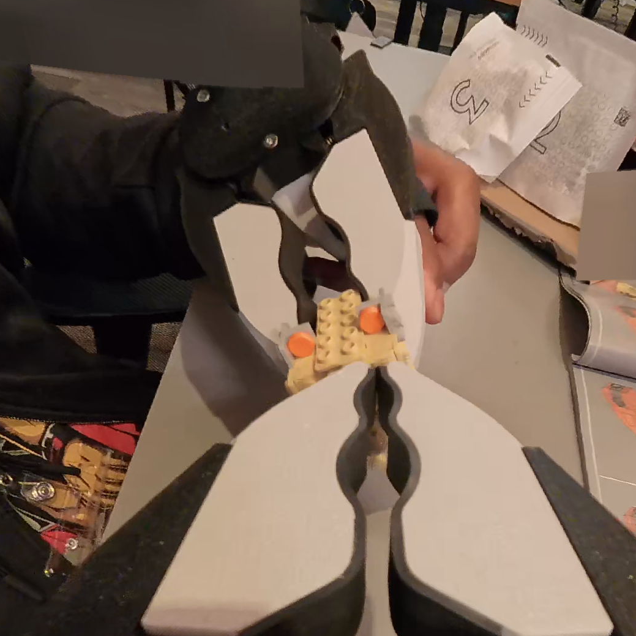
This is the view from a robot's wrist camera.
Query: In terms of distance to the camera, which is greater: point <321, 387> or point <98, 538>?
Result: point <98, 538>
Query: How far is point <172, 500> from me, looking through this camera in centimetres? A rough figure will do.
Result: 8 cm
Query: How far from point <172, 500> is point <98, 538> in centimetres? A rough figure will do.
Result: 20 cm
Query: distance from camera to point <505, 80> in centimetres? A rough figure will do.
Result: 48 cm
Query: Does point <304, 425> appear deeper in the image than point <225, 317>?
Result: no
